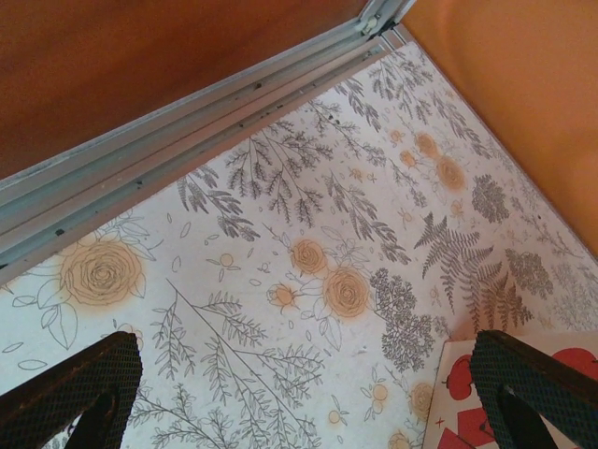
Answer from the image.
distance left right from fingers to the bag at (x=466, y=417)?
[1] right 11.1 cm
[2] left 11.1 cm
1
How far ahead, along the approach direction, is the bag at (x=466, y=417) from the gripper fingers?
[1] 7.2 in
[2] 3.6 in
2
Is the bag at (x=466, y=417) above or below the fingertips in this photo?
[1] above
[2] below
2
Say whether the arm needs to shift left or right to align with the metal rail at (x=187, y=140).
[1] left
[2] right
1
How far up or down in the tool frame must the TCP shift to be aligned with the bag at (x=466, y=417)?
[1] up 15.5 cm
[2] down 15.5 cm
2
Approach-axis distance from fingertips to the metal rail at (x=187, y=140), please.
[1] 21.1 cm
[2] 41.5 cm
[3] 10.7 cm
1
